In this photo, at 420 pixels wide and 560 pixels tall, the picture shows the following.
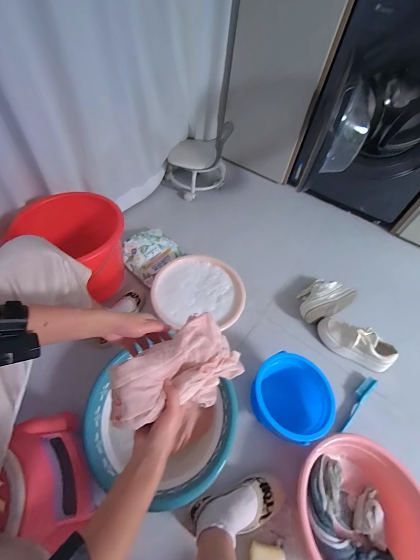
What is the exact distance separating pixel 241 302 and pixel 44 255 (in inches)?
24.46

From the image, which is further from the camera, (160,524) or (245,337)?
(245,337)

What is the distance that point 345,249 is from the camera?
1466 mm

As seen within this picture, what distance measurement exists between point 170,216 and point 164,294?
0.59 metres

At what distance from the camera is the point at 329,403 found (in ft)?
2.33

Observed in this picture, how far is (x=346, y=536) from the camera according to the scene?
0.66 m

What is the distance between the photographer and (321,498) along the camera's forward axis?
0.68m

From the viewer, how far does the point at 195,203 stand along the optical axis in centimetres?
138.3

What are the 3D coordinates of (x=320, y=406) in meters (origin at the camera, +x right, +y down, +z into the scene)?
(0.300, 0.339, 0.722)

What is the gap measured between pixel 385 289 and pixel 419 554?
3.895 feet

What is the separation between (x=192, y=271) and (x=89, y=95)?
0.65 meters

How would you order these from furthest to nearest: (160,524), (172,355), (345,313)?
(345,313) → (160,524) → (172,355)

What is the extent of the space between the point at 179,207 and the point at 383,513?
4.340 ft

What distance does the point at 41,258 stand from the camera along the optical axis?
0.51 metres

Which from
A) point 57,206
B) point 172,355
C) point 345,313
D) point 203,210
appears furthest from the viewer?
point 345,313

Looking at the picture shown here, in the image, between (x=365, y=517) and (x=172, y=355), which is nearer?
(x=172, y=355)

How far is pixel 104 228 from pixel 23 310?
58.0cm

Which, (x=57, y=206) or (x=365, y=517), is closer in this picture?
(x=365, y=517)

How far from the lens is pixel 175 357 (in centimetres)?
43.4

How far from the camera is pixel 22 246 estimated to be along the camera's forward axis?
50.2 cm

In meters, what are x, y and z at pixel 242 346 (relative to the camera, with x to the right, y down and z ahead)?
(0.114, 0.234, 0.934)

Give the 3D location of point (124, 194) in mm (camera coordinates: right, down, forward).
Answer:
(-410, -412, 1162)

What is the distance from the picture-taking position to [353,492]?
72.4 cm
